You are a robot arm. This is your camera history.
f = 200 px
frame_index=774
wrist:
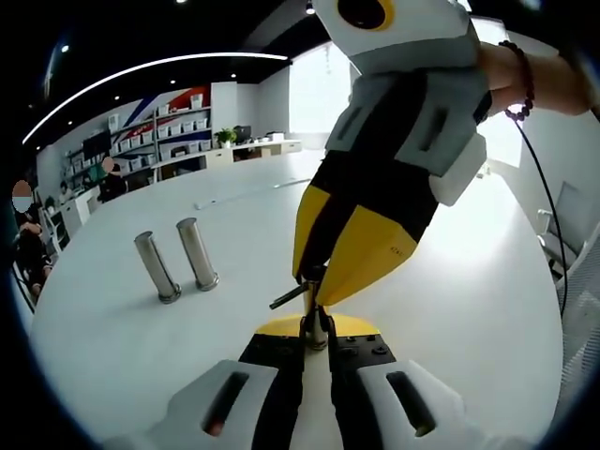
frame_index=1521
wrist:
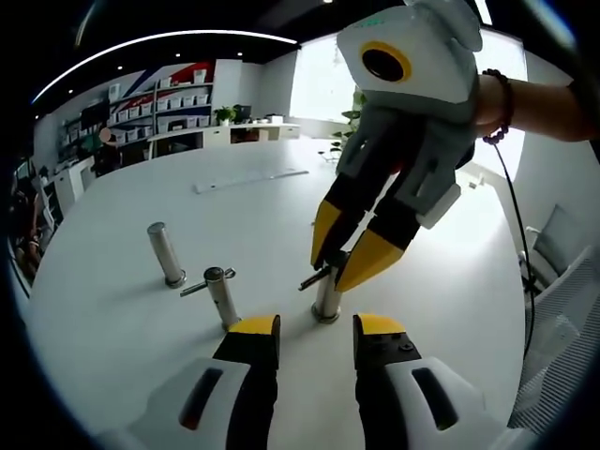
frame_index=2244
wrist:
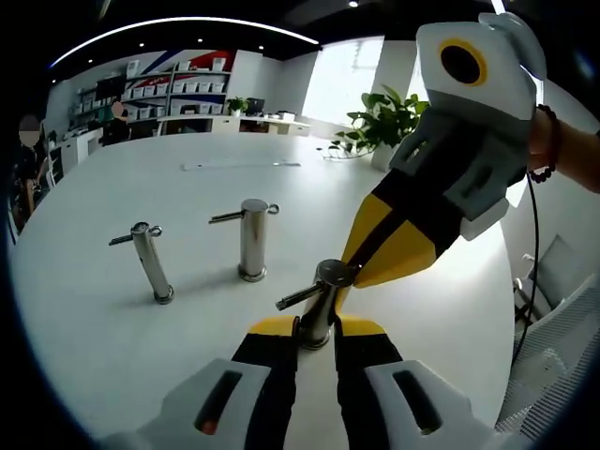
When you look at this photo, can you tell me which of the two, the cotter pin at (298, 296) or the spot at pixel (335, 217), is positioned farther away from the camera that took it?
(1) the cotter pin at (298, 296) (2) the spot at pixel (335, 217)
2
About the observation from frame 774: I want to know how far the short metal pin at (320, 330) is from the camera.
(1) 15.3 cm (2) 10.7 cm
2
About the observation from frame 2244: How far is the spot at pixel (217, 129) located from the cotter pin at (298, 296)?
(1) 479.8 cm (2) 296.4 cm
2
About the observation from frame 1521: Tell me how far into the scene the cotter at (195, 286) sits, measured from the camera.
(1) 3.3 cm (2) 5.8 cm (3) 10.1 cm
3
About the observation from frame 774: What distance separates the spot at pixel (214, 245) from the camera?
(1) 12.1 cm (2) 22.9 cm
2
